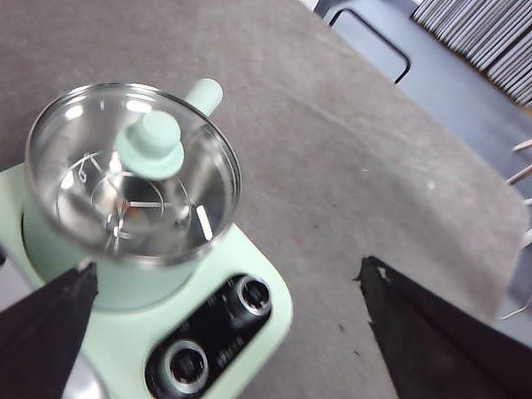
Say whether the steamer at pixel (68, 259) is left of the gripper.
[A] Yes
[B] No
A
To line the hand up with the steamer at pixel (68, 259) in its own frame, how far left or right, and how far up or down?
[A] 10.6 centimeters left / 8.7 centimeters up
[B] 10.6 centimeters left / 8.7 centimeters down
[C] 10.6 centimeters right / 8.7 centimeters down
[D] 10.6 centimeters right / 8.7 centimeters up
B
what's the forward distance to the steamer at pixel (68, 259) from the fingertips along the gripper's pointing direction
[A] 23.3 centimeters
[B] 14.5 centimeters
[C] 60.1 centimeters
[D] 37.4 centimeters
B
